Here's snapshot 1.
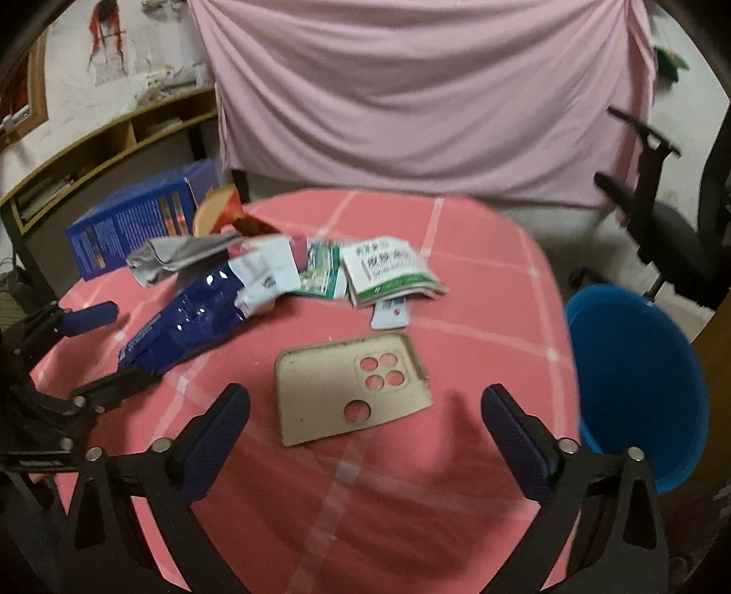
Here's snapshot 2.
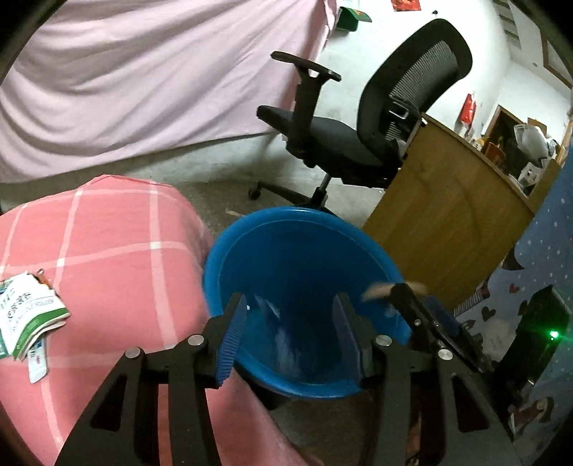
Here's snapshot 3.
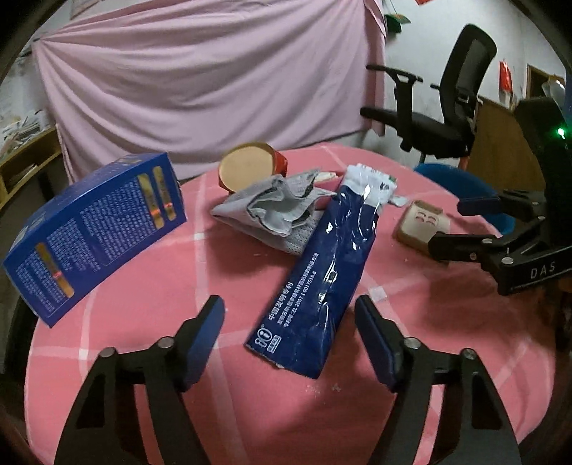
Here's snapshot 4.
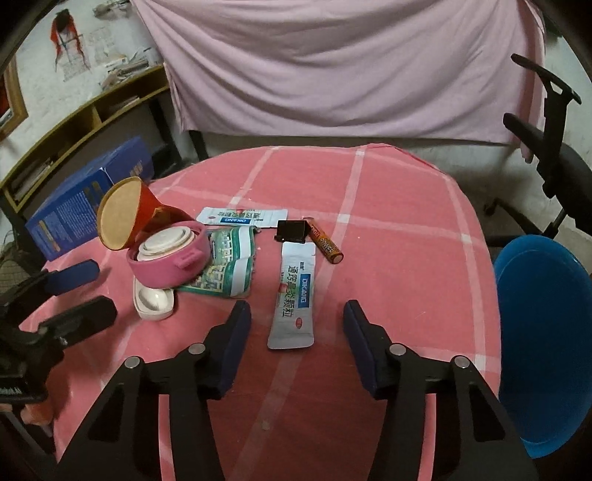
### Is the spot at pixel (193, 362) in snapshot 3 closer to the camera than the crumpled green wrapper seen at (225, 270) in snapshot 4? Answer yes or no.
Yes

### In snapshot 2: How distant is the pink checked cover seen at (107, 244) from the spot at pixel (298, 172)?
1.255m

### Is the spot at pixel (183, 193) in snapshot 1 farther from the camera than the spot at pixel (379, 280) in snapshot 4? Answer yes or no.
Yes

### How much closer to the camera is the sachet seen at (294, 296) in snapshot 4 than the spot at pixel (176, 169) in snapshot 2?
0.808m

